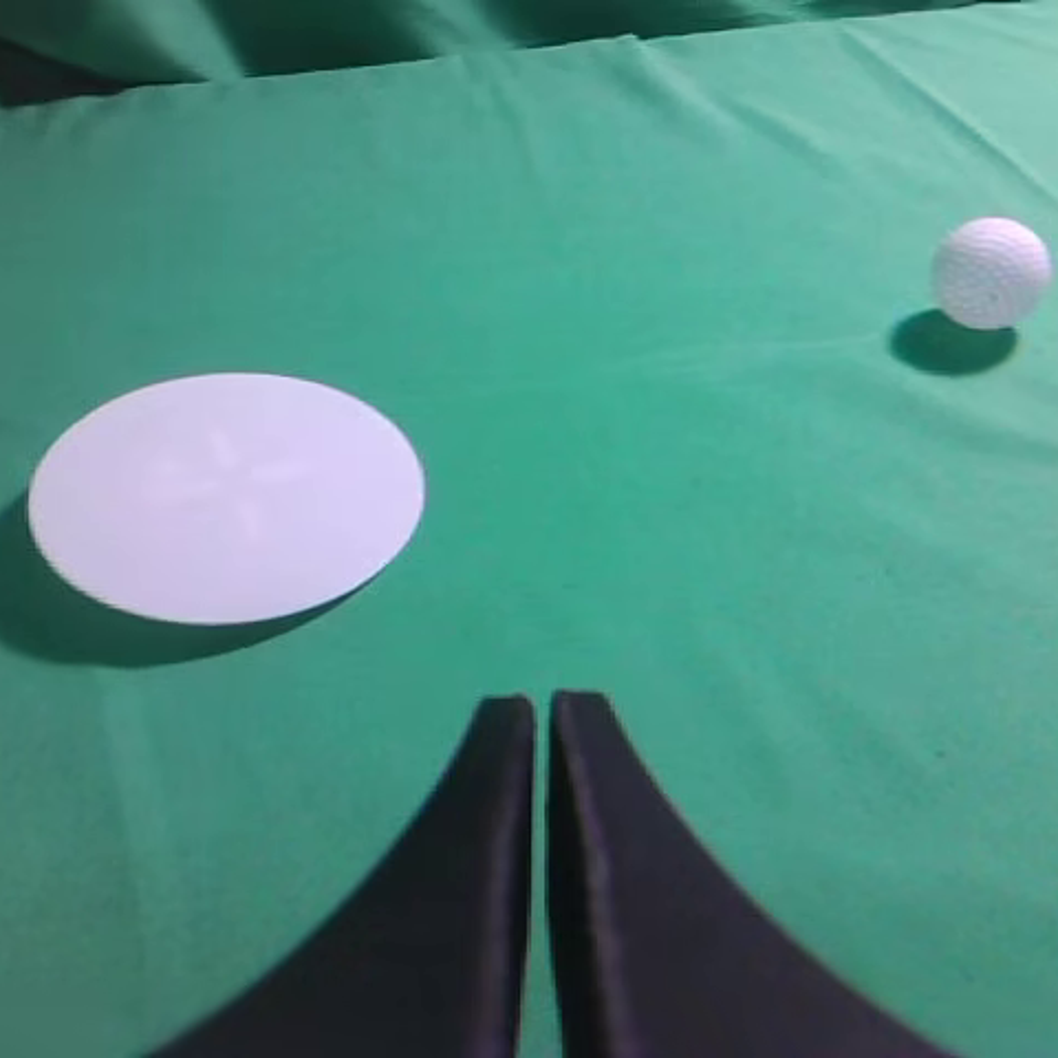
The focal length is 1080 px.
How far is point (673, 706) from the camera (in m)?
0.28
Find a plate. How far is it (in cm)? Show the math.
Location: (230, 497)
Edge pixels: (29, 499), (424, 499)
Size in the image = 424 − 29 = 395 px
True size ≈ 11.9 cm
Depth = focal length × true size ÷ size in the image = 1080 × 11.9 ÷ 395 = 32.5 cm
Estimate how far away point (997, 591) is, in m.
0.30
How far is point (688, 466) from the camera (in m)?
0.35
